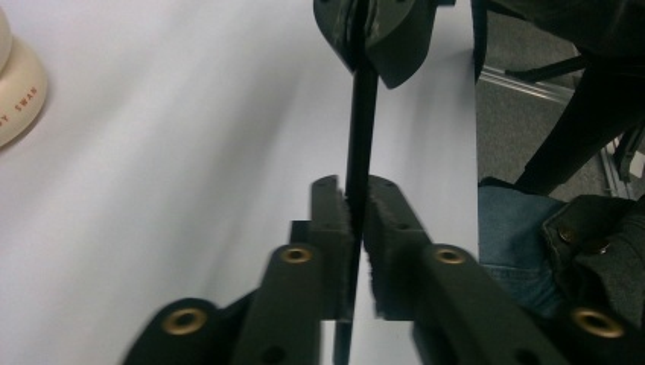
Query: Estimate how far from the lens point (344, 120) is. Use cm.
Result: 23.3
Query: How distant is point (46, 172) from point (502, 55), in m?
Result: 1.564
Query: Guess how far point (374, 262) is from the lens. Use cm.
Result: 8.6
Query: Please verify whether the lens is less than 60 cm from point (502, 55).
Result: nope
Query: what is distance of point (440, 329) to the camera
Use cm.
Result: 6.3
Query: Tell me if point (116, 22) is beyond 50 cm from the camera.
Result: nope
